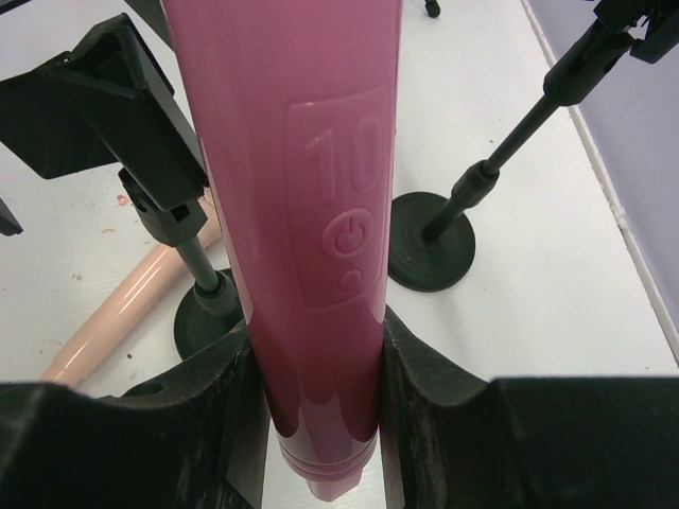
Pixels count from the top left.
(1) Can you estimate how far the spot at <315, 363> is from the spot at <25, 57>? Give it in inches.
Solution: 22 inches
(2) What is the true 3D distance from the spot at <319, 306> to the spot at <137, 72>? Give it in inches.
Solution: 4 inches
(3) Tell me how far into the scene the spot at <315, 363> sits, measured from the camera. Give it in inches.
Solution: 3 inches
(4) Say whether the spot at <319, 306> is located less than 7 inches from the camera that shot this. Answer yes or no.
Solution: Yes
